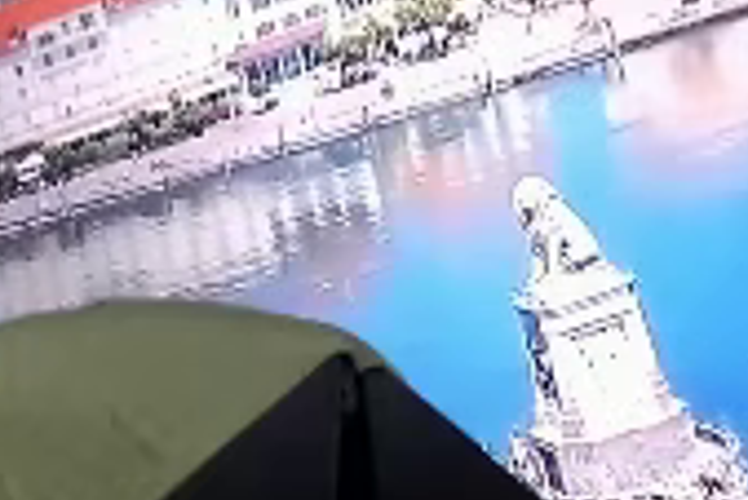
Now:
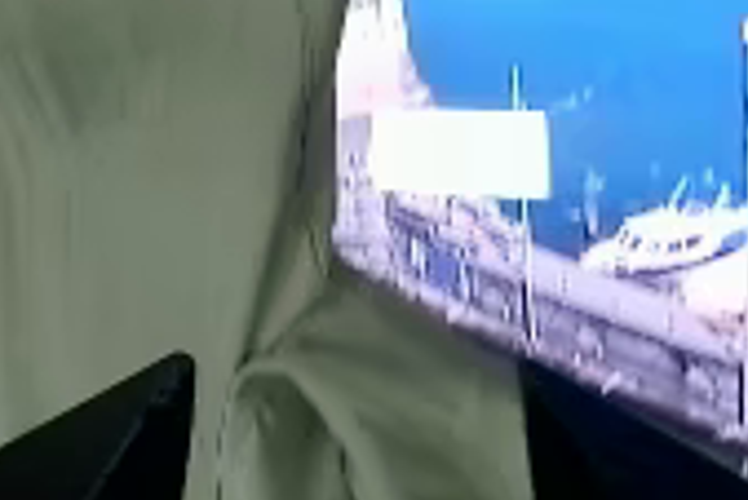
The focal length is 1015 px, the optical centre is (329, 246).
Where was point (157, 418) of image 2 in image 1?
on the gripper
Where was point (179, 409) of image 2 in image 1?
on the gripper
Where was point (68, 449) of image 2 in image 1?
on the gripper
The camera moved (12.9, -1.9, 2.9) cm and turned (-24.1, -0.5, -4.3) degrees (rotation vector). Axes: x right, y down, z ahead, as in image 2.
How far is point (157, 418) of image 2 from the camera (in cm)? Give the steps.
Match in image 1: it moves with the camera, so can't triangulate
Depth by eye ~ 17.0 cm
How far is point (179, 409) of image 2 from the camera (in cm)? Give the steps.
Match in image 1: it moves with the camera, so can't triangulate
Depth by eye ~ 18.5 cm
